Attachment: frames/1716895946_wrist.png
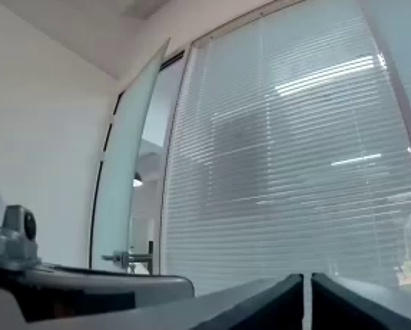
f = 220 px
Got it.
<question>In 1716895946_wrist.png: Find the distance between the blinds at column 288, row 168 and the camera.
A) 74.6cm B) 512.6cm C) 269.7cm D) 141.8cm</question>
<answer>A)</answer>
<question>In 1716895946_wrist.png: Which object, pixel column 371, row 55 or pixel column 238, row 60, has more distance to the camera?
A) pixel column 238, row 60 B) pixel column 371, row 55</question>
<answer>A)</answer>
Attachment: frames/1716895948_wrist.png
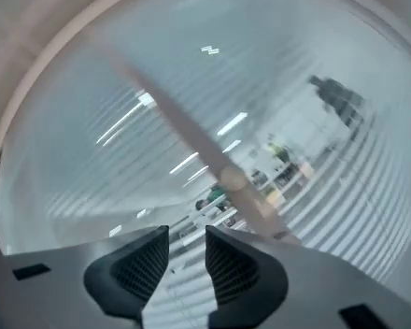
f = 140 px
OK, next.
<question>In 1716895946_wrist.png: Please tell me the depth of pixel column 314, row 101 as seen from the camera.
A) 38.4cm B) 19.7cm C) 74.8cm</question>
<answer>C)</answer>
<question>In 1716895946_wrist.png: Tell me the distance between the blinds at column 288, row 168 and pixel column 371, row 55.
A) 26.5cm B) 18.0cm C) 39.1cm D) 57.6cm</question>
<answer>D)</answer>
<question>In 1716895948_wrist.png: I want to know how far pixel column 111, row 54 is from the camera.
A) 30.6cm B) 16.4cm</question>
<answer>A)</answer>
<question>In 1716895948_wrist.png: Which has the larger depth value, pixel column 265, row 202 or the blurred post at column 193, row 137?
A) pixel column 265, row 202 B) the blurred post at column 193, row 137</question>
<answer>B)</answer>
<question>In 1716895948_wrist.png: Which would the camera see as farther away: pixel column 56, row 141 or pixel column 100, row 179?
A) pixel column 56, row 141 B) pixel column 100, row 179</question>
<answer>A)</answer>
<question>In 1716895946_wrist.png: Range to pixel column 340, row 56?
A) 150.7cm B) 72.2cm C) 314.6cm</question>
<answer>B)</answer>
